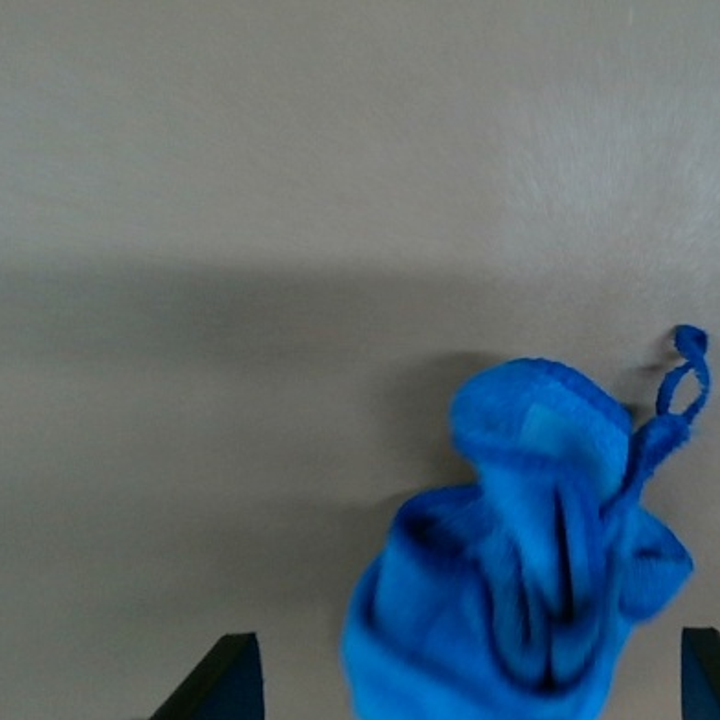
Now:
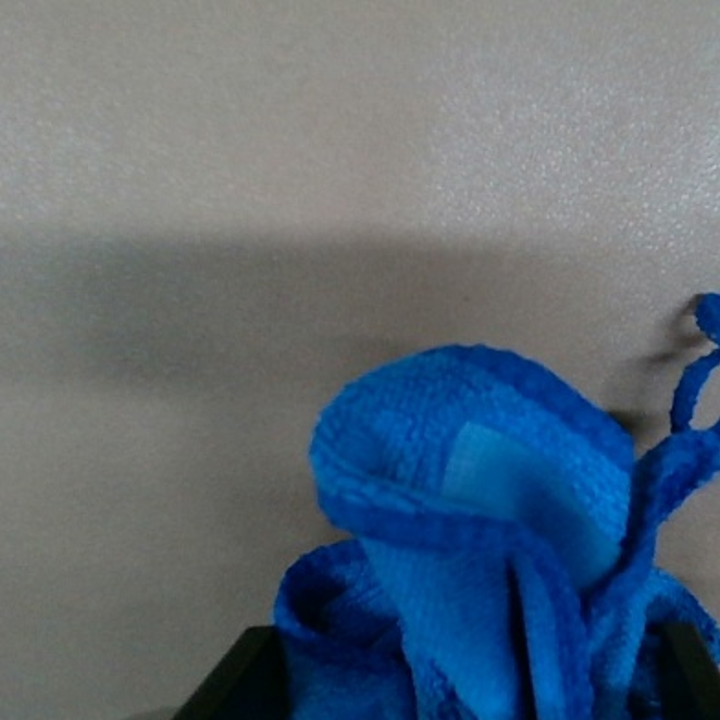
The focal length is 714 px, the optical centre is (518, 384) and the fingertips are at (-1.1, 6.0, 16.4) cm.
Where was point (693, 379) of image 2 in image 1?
[670, 381]
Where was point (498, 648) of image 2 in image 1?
[549, 537]
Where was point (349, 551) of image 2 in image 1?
[439, 497]
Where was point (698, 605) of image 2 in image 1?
[675, 537]
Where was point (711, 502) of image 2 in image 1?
[683, 464]
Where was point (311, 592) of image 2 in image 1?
[416, 521]
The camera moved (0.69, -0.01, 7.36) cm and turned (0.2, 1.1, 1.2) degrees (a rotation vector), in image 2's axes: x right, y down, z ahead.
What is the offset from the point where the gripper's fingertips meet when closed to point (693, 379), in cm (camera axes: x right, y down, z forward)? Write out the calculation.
In image 1: (670, 381)
Lens distortion: small
Corrected for the turn = (670, 381) rotated by (-0.2, -1.1, -1.2) degrees = (656, 380)
Disparity in x = 656 - 693 = -37 px
Pixels from centre = 656 - 518 = 138 px
Depth = (focal length * move right - pixels from centre * move ahead) / disparity = (714 * 0.69 - 138 * 7.36) / (-37) = (492.66 - 1015.68) / (-37) = -523.02 / (-37) = 14.1 cm
Right of the camera = (x - centre x) * depth / focal length = (693 - 518) * 14.1 / 714 = 3.5 cm
Down from the camera = (y - centre y) * depth / focal length = (379 - 384) * 14.1 / 714 = -0.1 cm
From the fingertips = (right, down, depth) - fingertips = (3.5, -0.1, 14.1) - (-1.1, 6.0, 16.4) = (4.6, -6.1, -2.3) cm
Would the fingertips close on that exact spot? no
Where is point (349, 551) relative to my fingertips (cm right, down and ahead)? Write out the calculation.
In image 1: (439, 497)
Lens distortion: small
Corrected for the turn = (439, 497) rotated by (-0.2, -1.1, -1.2) degrees = (427, 502)
Disparity in x = 427 - 349 = 78 px
Pixels from centre = 427 - 518 = -91 px
Depth = (focal length * move right - pixels from centre * move ahead) / disparity = (714 * 0.69 - (-91) * 7.36) / 78 = (492.66 - (-669.76)) / 78 = 1162.42 / 78 = 14.9 cm
Right of the camera = (x - centre x) * depth / focal length = (349 - 518) * 14.9 / 714 = -3.5 cm
Down from the camera = (y - centre y) * depth / focal length = (551 - 384) * 14.9 / 714 = 3.5 cm
From the fingertips = (right, down, depth) - fingertips = (-3.5, 3.5, 14.9) - (-1.1, 6.0, 16.4) = (-2.4, -2.5, -1.5) cm
Would the fingertips close on that exact spot? no
